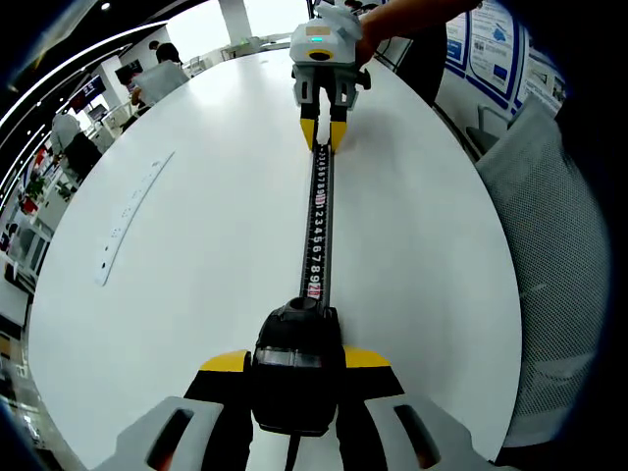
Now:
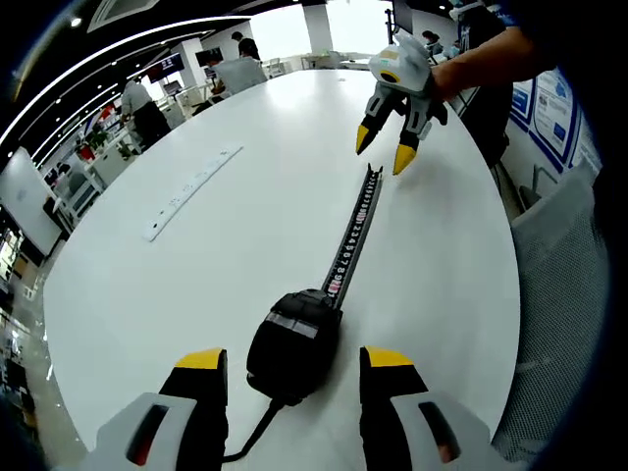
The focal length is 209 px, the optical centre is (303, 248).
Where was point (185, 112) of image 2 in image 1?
[115, 134]
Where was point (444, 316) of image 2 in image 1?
[437, 283]
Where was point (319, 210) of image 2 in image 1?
[271, 202]
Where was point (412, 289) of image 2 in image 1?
[397, 264]
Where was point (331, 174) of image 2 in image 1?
[274, 159]
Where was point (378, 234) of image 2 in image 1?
[343, 213]
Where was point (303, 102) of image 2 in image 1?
[229, 92]
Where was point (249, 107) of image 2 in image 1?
[175, 111]
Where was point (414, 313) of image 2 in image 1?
[407, 289]
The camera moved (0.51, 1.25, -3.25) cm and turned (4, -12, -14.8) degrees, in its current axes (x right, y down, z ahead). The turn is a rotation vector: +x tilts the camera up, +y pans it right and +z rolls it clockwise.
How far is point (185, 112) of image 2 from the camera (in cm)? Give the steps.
Match in image 1: (115, 134)
Lens distortion: too large to triangulate
Estimated depth ≈ 274.3 cm
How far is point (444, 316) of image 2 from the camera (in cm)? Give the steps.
Match in image 1: (437, 283)
Lens distortion: too large to triangulate
Estimated depth ≈ 17.6 cm
